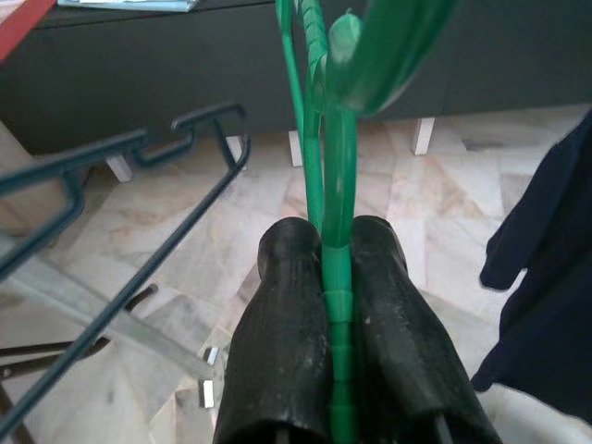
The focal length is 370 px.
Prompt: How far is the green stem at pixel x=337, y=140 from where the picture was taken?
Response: The green stem at pixel x=337, y=140 sits about 7.0 cm away.

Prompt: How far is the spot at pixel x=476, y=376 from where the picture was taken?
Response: The spot at pixel x=476, y=376 sits about 64.4 cm away.

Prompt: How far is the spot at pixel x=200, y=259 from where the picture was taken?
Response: The spot at pixel x=200, y=259 sits about 100.1 cm away.

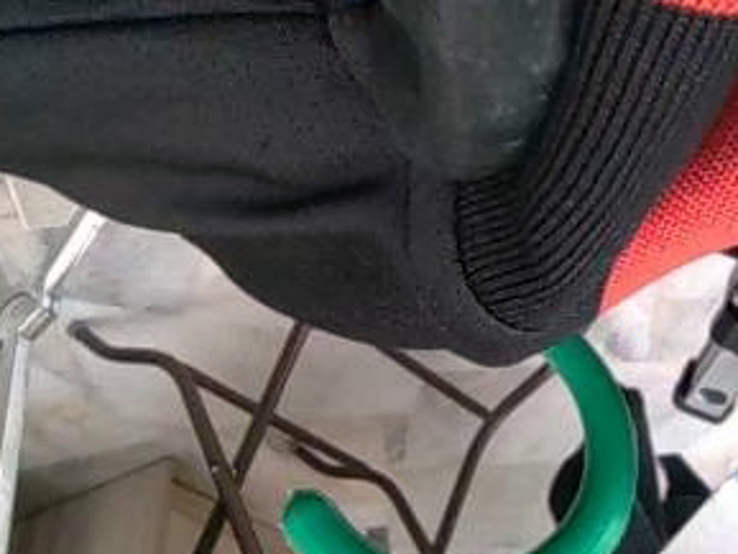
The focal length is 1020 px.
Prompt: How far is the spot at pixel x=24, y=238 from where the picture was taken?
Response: The spot at pixel x=24, y=238 sits about 127.1 cm away.

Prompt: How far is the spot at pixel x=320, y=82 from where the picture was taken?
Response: The spot at pixel x=320, y=82 sits about 10.9 cm away.

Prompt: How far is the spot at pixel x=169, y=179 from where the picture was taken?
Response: The spot at pixel x=169, y=179 sits about 13.4 cm away.

